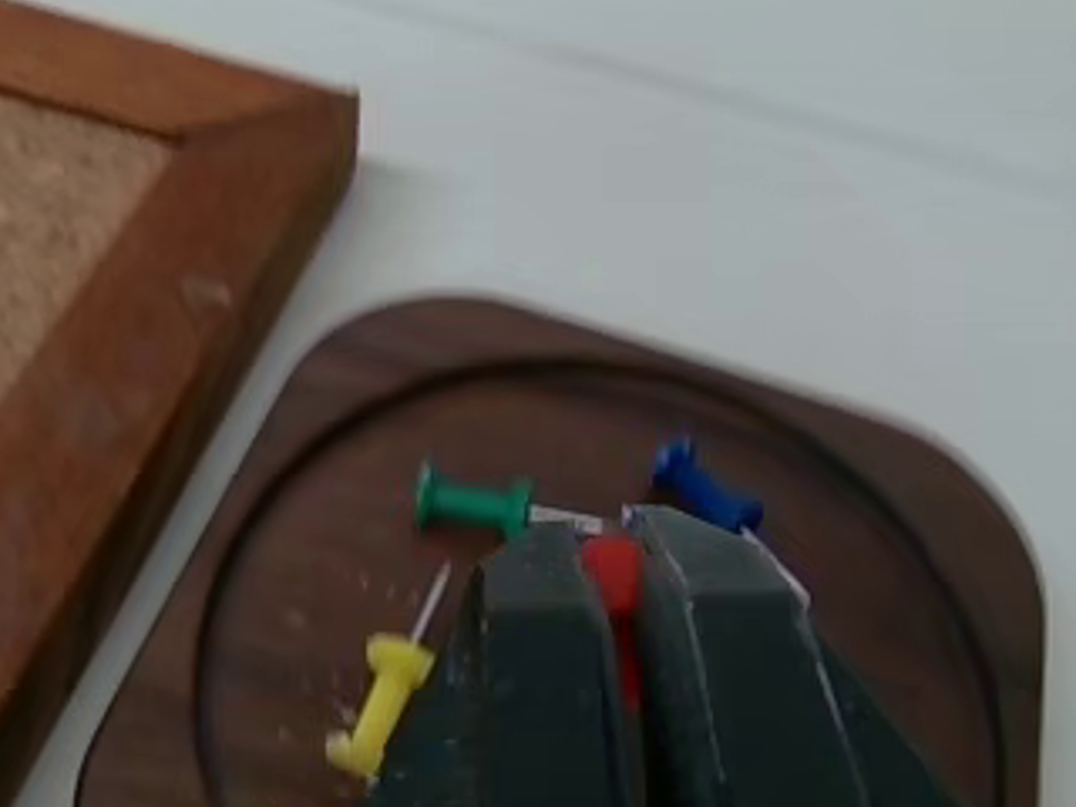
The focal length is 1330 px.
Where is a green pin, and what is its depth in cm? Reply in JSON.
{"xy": [469, 502], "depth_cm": 14.2}
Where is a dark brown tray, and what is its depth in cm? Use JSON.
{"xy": [906, 516], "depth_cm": 15.0}
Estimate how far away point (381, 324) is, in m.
0.16
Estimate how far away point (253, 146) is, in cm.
17.1
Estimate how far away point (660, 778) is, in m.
0.07
